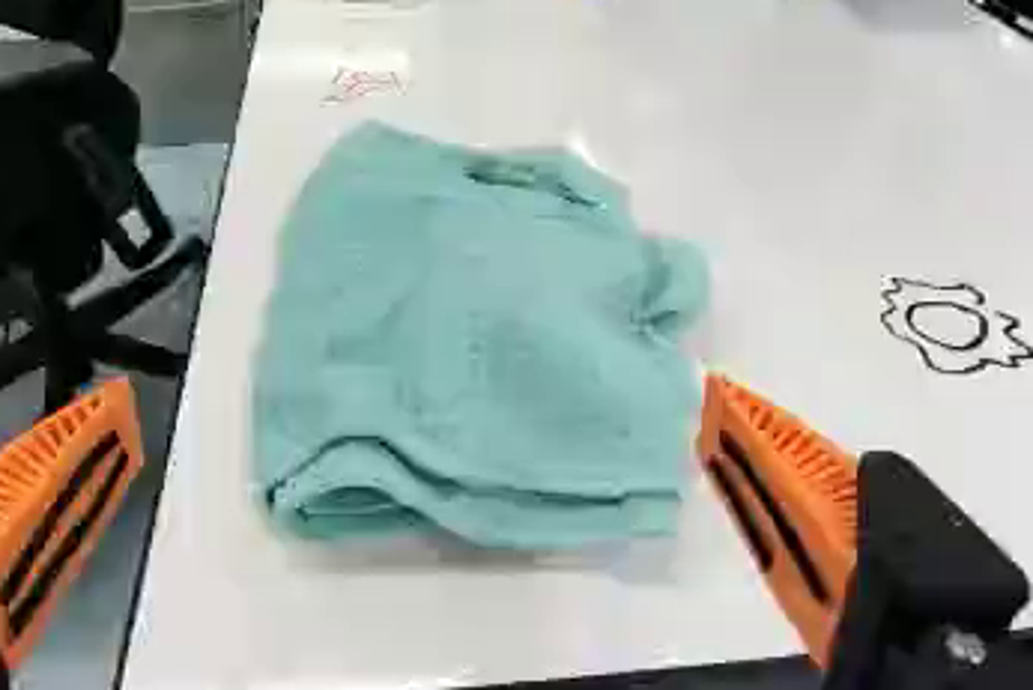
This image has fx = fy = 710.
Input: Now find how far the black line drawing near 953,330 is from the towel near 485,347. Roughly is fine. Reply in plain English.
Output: As the crow flies, the towel near 485,347 to the black line drawing near 953,330 is 9 inches.
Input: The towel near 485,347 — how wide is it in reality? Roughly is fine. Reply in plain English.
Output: In reality, the towel near 485,347 is 7 inches wide.
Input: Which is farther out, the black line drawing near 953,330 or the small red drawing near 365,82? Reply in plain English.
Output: Between the black line drawing near 953,330 and the small red drawing near 365,82, the object deeper in the scene is the small red drawing.
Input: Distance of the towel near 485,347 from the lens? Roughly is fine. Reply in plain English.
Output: The z-distance from the camera to the towel near 485,347 is 11 inches.
